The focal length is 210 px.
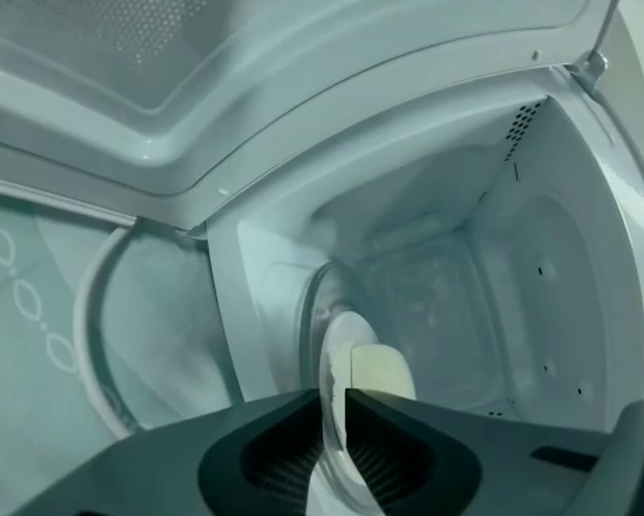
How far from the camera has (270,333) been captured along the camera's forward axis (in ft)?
0.374

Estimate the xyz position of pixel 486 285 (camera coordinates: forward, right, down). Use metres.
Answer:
(0.243, 0.226, 0.032)

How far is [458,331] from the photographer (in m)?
0.257

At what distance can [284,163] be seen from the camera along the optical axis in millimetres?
96

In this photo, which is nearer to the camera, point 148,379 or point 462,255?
point 148,379

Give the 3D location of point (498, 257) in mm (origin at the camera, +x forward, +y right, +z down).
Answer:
(206, 209, -7)

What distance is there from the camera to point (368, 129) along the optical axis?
8.6cm

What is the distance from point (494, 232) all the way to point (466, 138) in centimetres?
16.0

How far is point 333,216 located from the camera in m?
0.168

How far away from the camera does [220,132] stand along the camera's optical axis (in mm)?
74

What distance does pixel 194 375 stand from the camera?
0.104m

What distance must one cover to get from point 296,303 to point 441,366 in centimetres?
25.8

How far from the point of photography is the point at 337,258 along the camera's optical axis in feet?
0.841

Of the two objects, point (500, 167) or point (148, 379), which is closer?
point (148, 379)

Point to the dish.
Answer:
(364, 375)

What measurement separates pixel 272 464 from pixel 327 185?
129mm

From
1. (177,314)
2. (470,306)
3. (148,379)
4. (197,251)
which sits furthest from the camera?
(470,306)

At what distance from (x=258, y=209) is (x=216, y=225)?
0.031 meters
